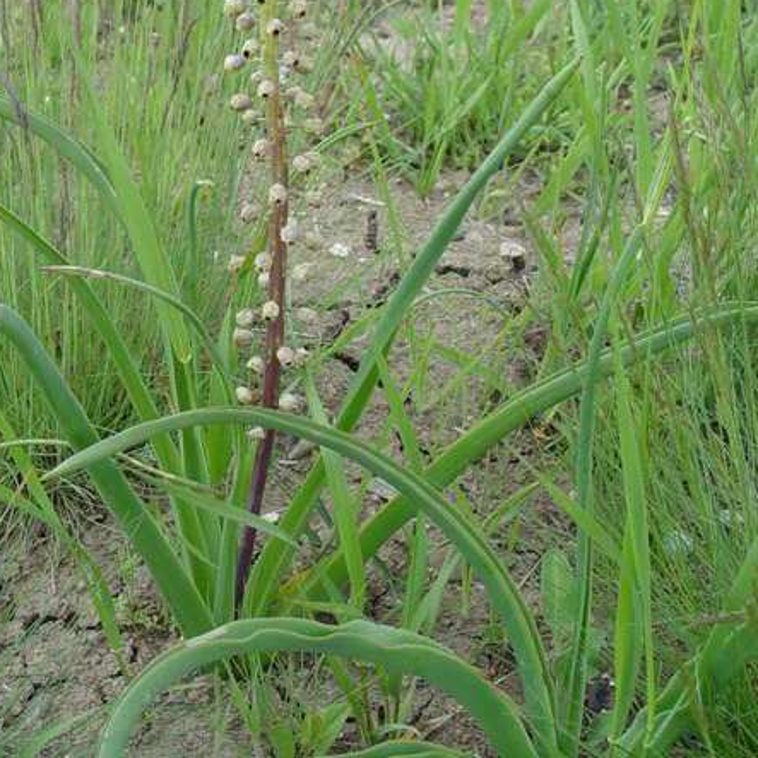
From this vantage point, how far off is the green leaf at (558, 594)? In metres, please. Number only.
0.825
i need the depth for the long strap-shaped leaf at (390, 325)
In metres, please. Number only.
0.766
How far from the long strap-shaped leaf at (390, 325) is the green leaf at (558, 594)? In metres, please. Number only.
0.147
depth from camera for the spot at pixel (53, 598)
In metres, please. Number only.
0.912
Depth to the spot at pixel (271, 98), please. In metres, please. Number only.
0.760
